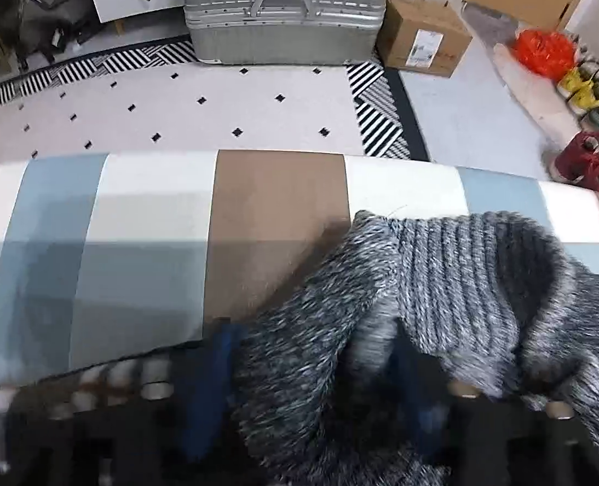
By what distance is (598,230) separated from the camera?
0.16 m

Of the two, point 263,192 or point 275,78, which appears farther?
point 275,78

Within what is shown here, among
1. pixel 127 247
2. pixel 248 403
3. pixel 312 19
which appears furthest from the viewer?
pixel 312 19

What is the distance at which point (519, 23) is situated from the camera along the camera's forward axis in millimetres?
1090

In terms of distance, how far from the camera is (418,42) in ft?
2.34

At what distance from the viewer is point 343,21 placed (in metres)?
0.66

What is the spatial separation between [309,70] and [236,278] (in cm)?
79.4

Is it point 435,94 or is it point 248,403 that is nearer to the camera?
point 248,403

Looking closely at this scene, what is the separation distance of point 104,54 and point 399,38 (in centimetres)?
87.0

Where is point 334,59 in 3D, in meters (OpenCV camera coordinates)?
(0.087, -0.479, 0.779)

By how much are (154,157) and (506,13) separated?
1792mm

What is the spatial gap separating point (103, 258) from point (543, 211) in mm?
228

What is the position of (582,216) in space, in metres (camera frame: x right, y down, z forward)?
(0.182, -0.017, 0.160)

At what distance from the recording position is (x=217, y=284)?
0.421 feet

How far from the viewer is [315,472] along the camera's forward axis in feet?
0.31

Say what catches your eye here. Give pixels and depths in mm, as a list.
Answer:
- checked bed (156, 220): 137 mm
- ribbed knit collar (474, 274): 128 mm

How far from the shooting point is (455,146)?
2.294 feet

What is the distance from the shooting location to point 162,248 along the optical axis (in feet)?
0.43
